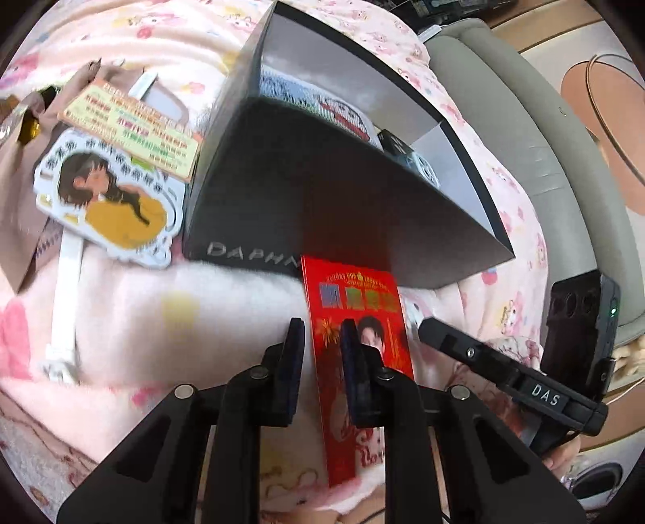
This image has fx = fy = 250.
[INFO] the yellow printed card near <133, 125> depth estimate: 92 millimeters
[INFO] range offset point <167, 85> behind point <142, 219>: 21 millimeters
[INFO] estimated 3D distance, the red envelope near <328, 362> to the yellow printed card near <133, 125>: 169 millimeters
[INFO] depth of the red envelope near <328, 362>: 115 millimeters
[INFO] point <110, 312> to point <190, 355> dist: 40 millimeters
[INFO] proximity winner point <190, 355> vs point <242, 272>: Point <190, 355>
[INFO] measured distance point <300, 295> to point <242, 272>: 34 millimeters
